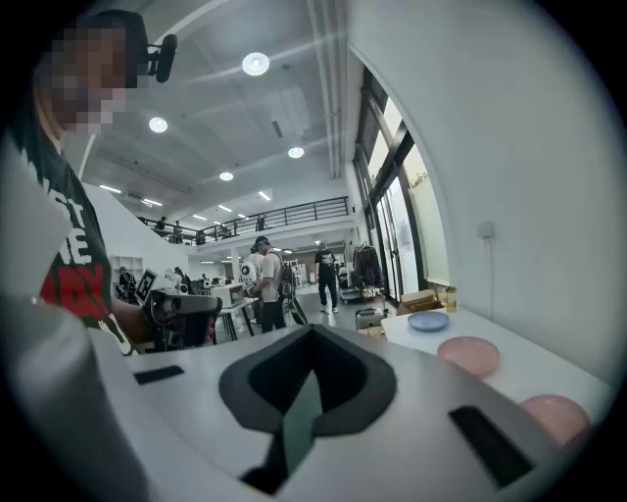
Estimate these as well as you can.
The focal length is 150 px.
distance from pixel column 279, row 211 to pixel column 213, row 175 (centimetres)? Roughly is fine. Just about 293 centimetres.
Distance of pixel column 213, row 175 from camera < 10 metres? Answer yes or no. Yes.
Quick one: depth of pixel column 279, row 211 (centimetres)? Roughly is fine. Maybe 521 centimetres.
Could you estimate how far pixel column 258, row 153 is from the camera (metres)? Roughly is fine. I'd say 4.10 metres.
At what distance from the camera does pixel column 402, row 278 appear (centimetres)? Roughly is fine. It's roughly 247 centimetres from the lens.
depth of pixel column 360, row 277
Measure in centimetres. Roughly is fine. The depth is 343 centimetres.
